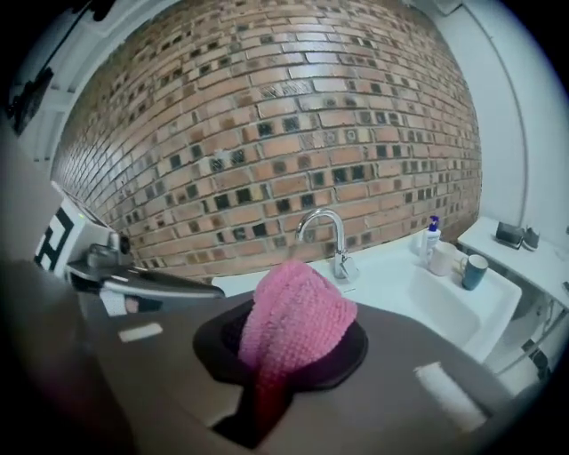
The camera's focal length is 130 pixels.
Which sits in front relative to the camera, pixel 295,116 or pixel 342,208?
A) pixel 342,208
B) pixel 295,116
B
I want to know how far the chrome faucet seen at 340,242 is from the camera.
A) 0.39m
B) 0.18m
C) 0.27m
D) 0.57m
A
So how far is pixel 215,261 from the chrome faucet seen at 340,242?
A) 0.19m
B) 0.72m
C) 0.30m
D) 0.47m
D
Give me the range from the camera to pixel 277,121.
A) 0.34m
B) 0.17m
A
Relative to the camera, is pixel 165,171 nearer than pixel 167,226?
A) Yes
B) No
A
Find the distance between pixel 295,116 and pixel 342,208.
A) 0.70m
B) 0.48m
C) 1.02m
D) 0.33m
D
